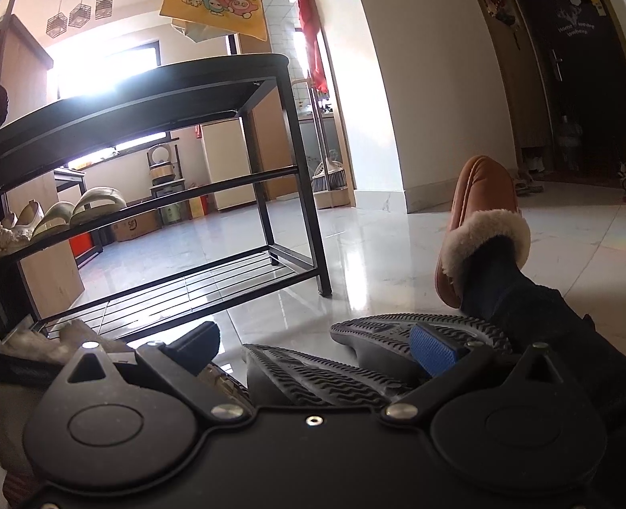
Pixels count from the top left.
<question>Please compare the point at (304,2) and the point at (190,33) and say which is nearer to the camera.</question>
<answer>point at (190,33)</answer>
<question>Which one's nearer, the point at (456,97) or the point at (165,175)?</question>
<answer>point at (456,97)</answer>
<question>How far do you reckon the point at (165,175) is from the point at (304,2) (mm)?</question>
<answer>2184</answer>
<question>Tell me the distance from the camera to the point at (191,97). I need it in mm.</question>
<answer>477</answer>
